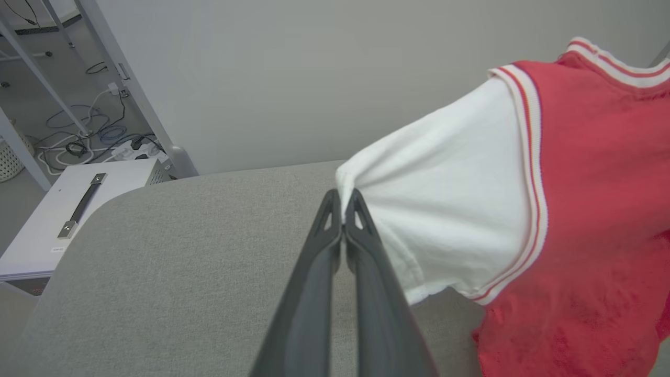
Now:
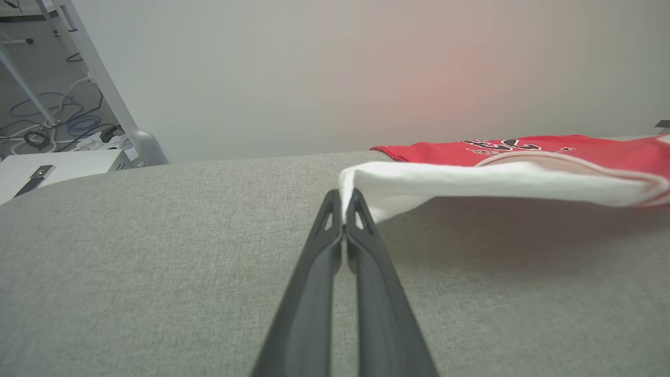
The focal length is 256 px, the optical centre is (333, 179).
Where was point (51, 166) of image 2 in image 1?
[105, 174]
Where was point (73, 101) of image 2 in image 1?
[99, 112]
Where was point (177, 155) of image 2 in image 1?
[202, 162]
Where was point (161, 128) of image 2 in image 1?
[190, 143]
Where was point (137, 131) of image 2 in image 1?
[172, 145]
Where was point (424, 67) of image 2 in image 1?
[384, 92]
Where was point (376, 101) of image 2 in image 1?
[350, 118]
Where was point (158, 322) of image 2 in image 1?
[222, 259]
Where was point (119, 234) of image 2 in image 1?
[192, 219]
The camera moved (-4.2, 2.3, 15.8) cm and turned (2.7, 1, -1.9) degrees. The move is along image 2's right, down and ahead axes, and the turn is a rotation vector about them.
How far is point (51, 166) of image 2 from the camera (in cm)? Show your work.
Match in image 1: (105, 174)
Lens distortion: too large to triangulate
Estimated depth ≈ 50.7 cm
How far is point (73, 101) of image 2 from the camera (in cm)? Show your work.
Match in image 1: (99, 112)
Lens distortion: too large to triangulate
Estimated depth ≈ 100.3 cm
